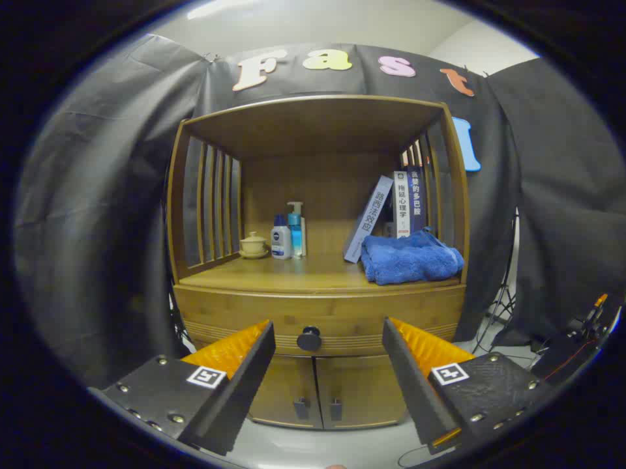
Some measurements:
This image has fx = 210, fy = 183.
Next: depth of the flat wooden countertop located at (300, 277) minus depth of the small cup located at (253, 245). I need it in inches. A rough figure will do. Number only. -8
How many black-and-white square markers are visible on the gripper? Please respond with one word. Two
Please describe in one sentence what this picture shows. The picture shows a wooden cabinet holding a lidded cup, bottles, books and a blue towel, set against black sheeting with colourful letters above it and a gripper in the foreground.
